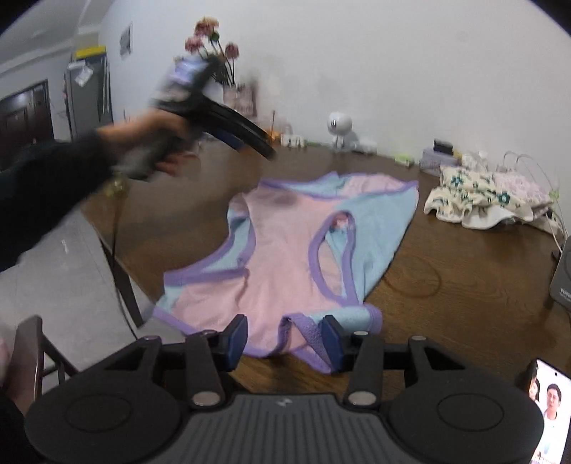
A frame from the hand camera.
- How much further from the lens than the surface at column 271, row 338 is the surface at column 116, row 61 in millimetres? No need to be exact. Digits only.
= 1572
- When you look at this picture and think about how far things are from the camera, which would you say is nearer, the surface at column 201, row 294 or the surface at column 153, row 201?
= surface at column 201, row 294
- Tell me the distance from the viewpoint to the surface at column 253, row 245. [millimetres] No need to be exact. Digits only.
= 335
